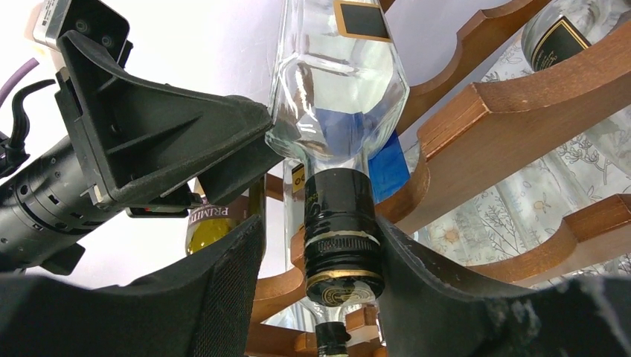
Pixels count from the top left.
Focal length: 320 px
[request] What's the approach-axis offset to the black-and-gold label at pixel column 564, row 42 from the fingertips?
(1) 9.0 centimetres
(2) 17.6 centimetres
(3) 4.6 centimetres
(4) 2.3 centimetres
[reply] (2) 17.6 centimetres
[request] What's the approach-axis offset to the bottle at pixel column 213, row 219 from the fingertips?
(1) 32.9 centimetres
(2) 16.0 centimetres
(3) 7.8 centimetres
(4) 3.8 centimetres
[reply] (3) 7.8 centimetres
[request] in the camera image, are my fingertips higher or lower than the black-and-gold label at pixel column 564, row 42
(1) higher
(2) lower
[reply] (2) lower
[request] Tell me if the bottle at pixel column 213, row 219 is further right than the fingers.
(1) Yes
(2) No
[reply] (2) No
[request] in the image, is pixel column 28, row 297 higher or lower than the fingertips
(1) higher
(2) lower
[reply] (2) lower
